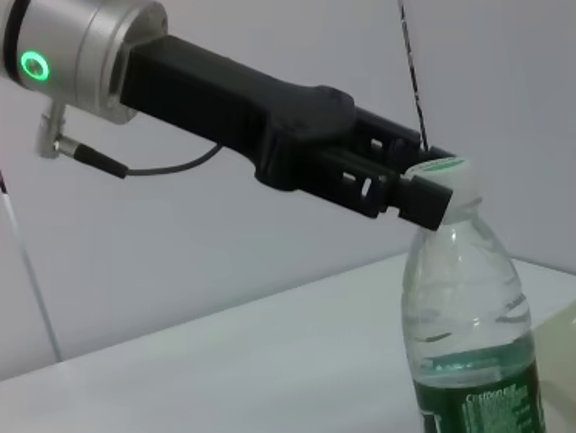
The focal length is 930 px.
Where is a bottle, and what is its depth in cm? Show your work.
Position in the image: (465, 305)
Edge pixels: (409, 357), (532, 339)
Size in the image = √((532 − 409)² + (357 − 339)²) = 124 px
True size ≈ 5.7 cm
Depth = focal length × true size / size in the image = 930 × 5.7 / 124 = 42.8 cm
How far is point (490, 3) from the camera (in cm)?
79.1
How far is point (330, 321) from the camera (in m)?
0.814
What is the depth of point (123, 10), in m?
0.381
